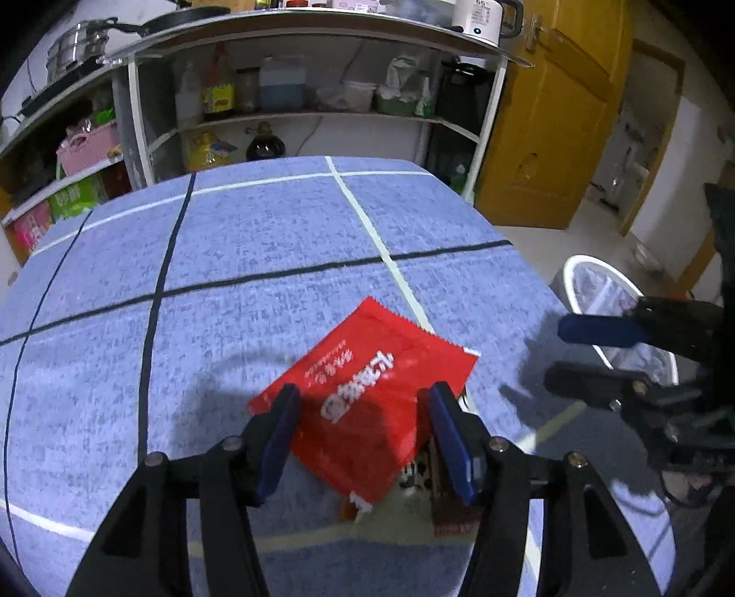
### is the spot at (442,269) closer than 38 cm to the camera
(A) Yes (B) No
A

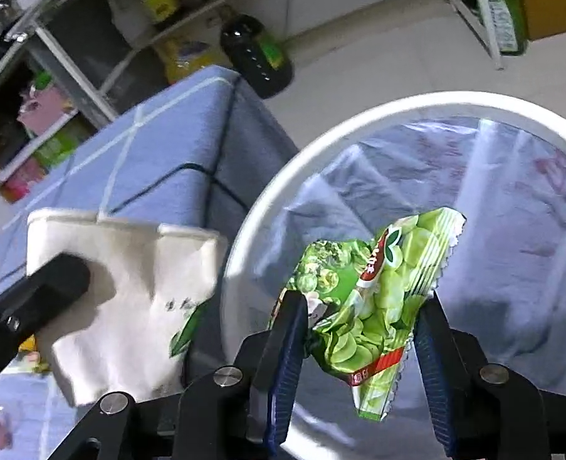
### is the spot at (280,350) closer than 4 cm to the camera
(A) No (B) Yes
A

